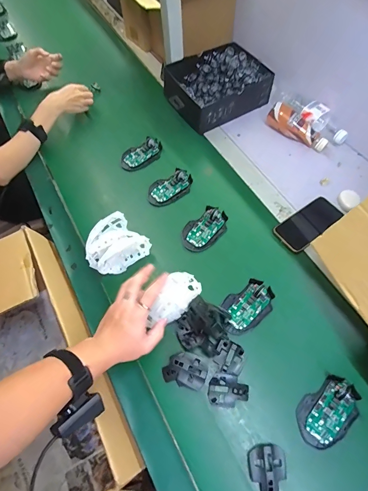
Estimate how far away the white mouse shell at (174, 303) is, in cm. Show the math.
Edge pixels: (181, 272), (151, 328)
Actual size parallel to the image plane: about 11.7 cm
Apparent size = sqrt((181 - 151)^2 + (328 - 272)^2) = 64 px
Focal length: about 320 px
Distance = focal length * actual size / apparent size = 320 * 11.7 / 64 = 58.5 cm
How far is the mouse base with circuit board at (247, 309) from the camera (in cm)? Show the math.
Edge pixels: (226, 329), (273, 293)
Actual size parallel to the image plane: about 11.3 cm
Apparent size = sqrt((273 - 226)^2 + (329 - 293)^2) = 59 px
Distance = focal length * actual size / apparent size = 320 * 11.3 / 59 = 61.3 cm
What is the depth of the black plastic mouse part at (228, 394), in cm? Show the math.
Edge pixels: (207, 392), (249, 392)
Actual size parallel to the image plane: about 7.1 cm
Apparent size = 249 - 207 = 42 px
Distance = focal length * actual size / apparent size = 320 * 7.1 / 42 = 54.1 cm
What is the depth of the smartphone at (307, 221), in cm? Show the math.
Edge pixels: (282, 242), (330, 202)
Actual size parallel to the image plane: about 13.4 cm
Apparent size = sqrt((330 - 282)^2 + (242 - 202)^2) = 62 px
Distance = focal length * actual size / apparent size = 320 * 13.4 / 62 = 69.2 cm
